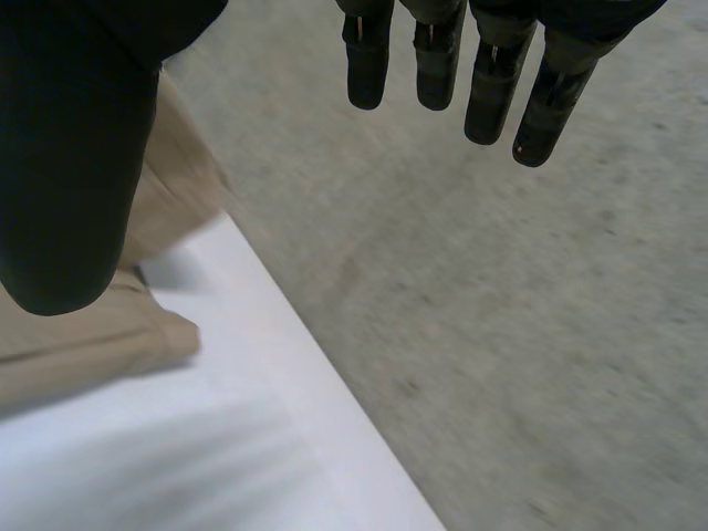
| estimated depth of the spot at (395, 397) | 23.5in. |
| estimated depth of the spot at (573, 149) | 21.7in. |
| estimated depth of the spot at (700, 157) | 19.5in. |
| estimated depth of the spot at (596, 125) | 21.4in. |
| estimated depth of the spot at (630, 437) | 19.0in. |
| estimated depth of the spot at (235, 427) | 14.8in. |
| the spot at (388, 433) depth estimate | 23.3in. |
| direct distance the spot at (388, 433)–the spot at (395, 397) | 1.9in. |
